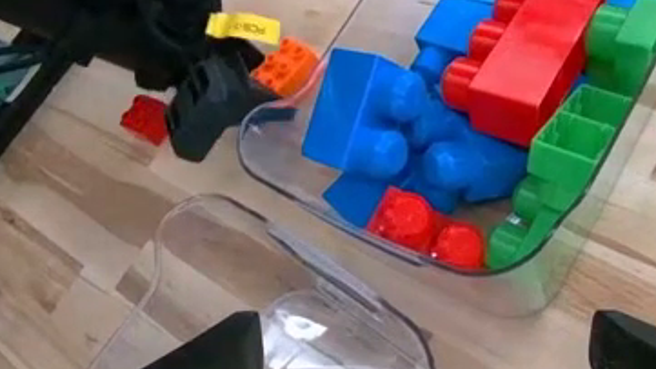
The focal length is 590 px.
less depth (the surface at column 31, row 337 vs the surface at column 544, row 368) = The surface at column 544, row 368.
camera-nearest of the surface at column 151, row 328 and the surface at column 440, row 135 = The surface at column 440, row 135.
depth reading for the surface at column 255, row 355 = 0.100 meters.
